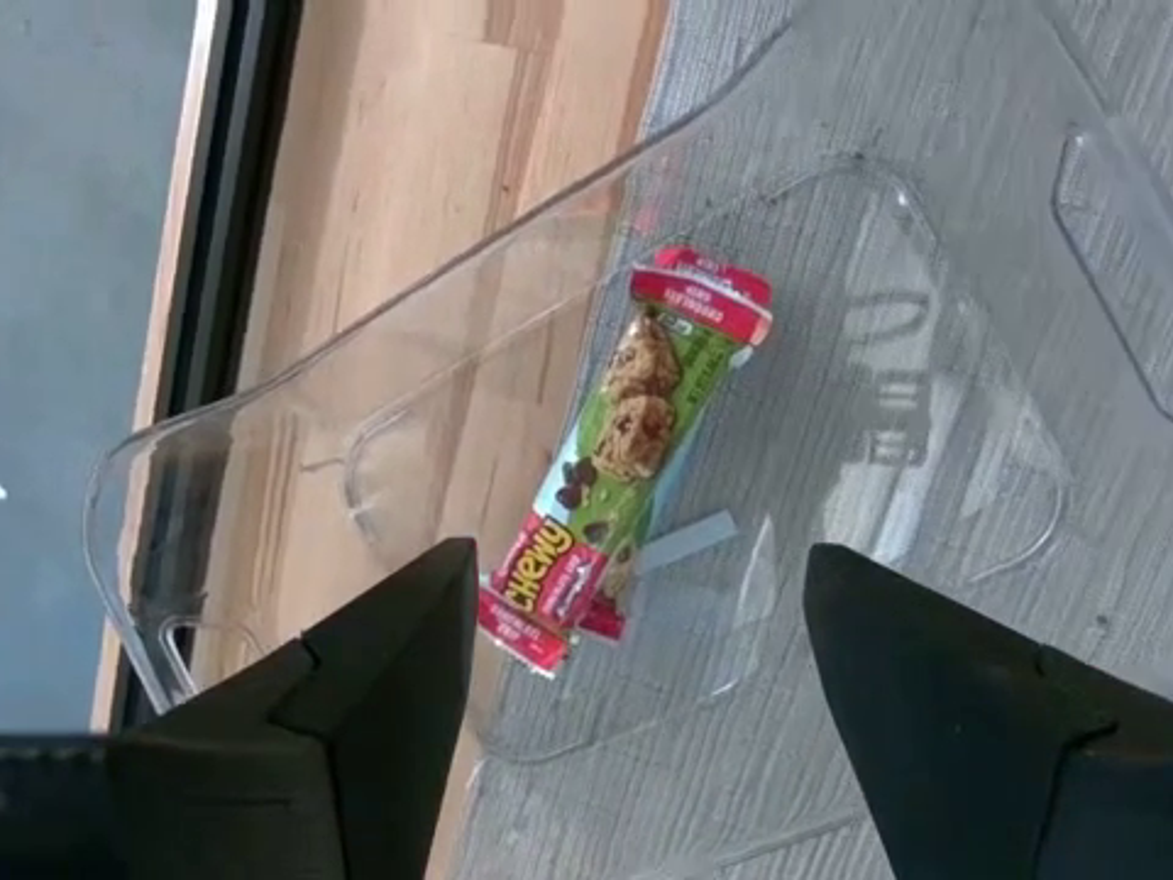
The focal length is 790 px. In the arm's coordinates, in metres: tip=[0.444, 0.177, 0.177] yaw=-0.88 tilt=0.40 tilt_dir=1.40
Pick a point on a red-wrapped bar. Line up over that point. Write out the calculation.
Red-wrapped bar: at (626, 453)
Spot straight below the gripper: (744, 479)
Offset right in the image: about -0.032 m
Offset up in the image: about 0.011 m
Image right, in the arm's axes = (cos(yaw), sin(yaw)) = (cos(-0.88), sin(-0.88)) = (0.637, -0.771)
Image up, in the arm's axes = (-sin(yaw), cos(yaw)) = (0.771, 0.637)
Move = offset right * image right + offset up * image up = -0.032 * (0.637, -0.771) + 0.011 * (0.771, 0.637) = (-0.012, 0.032) m
Target = tip + move = (0.444, 0.177) + (-0.012, 0.032) = (0.432, 0.209) m
Length of the move = sqrt((-0.012)^2 + 0.032^2) = 0.034 m
Lined up before the move (within 0.02 m)? 0.034 >= 0.02, so no
